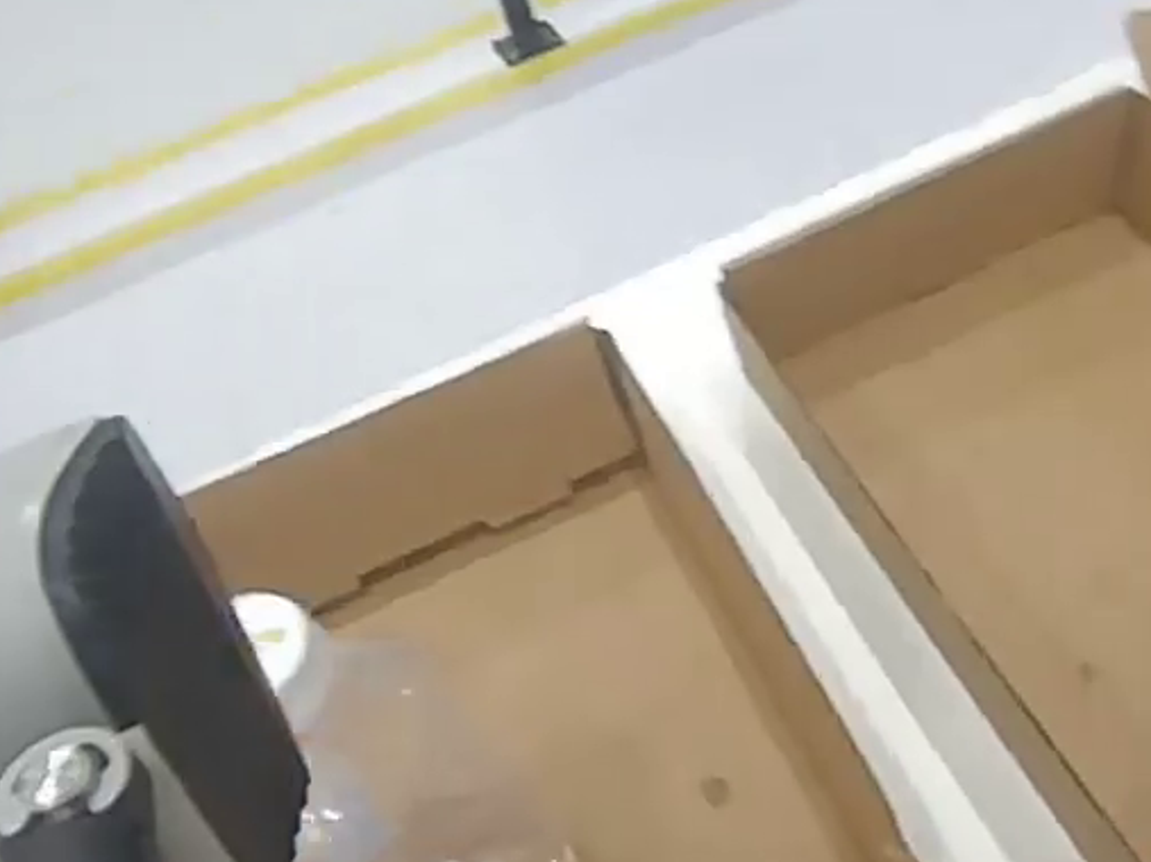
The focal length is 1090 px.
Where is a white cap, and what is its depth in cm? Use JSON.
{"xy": [300, 640], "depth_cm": 22.6}
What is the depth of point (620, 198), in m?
1.958
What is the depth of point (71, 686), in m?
0.090
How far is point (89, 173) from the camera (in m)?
2.254
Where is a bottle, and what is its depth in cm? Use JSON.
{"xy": [421, 858], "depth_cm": 25.9}
